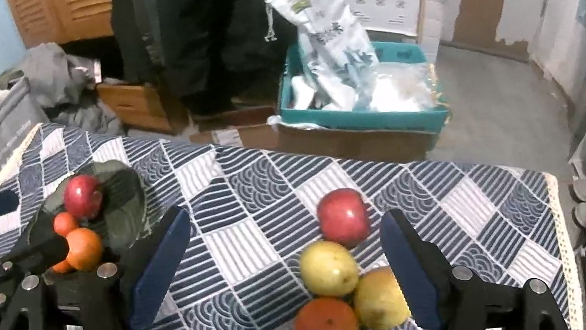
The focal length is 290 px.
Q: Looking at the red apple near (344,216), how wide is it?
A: Just about 5.8 cm.
